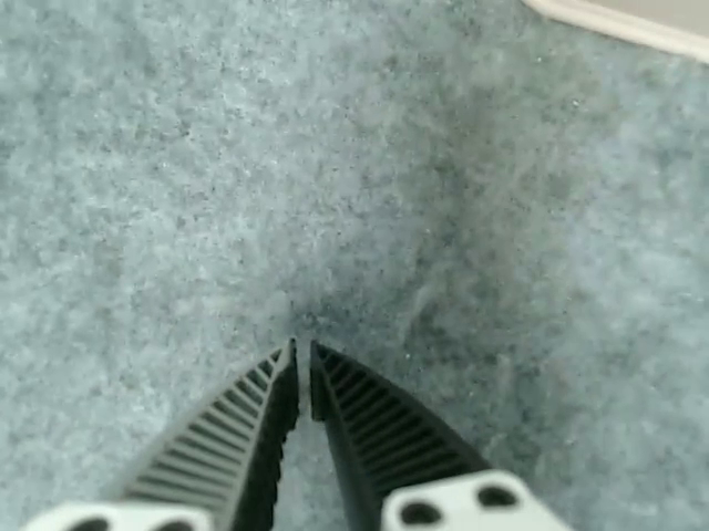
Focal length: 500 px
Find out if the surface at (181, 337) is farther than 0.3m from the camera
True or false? False
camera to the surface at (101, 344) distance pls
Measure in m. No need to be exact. About 0.16m from the camera.
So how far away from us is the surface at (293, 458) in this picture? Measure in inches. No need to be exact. Around 6in.
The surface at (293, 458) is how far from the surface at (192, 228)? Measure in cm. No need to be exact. roughly 8cm
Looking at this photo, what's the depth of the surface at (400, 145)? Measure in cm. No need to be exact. It's roughly 16cm from the lens.
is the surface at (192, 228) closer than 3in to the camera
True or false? False
